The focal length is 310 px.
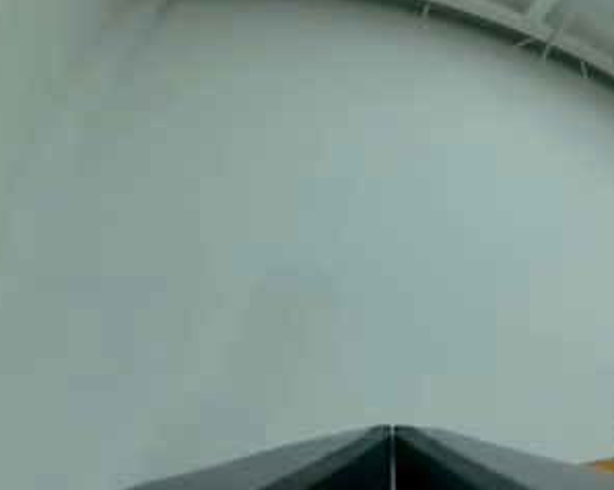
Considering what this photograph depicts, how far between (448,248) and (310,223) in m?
0.39

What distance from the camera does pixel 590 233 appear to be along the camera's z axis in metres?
0.85

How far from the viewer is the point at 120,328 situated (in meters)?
0.69

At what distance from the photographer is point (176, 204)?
2.782 ft

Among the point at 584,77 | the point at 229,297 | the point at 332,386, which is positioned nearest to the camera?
the point at 332,386

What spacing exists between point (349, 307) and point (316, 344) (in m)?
0.12

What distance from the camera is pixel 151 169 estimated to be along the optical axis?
900 mm

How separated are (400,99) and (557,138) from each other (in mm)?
761

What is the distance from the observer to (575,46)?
1254 millimetres

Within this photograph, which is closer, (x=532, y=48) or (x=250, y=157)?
(x=250, y=157)

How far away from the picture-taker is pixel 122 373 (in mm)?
644

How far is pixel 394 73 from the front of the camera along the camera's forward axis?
3.799ft

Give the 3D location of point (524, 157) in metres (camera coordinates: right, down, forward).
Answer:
(0.824, -0.369, 1.002)

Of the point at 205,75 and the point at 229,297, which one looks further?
the point at 205,75

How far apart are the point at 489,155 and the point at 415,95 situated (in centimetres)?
37.1

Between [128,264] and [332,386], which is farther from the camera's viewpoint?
[128,264]

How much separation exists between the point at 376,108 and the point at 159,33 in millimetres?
999

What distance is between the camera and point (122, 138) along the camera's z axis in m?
0.95

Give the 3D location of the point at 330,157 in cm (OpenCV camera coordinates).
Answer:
(6.5, -26.5, 93.7)

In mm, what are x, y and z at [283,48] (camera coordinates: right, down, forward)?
(-127, -788, 1187)

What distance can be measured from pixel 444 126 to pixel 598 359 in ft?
3.20

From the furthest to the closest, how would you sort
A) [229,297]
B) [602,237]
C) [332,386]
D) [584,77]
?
1. [584,77]
2. [602,237]
3. [229,297]
4. [332,386]

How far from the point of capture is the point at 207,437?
58.6 centimetres
